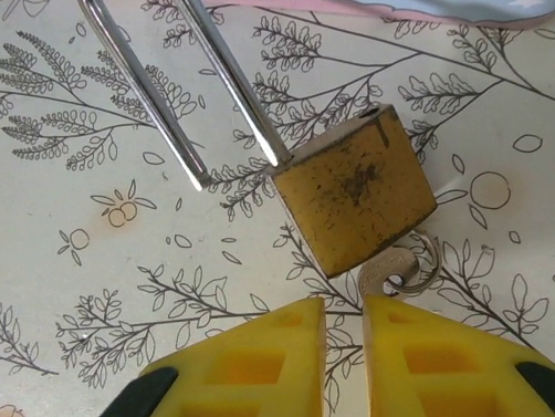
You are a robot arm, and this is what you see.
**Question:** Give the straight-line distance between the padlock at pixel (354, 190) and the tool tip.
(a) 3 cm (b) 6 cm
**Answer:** (a)

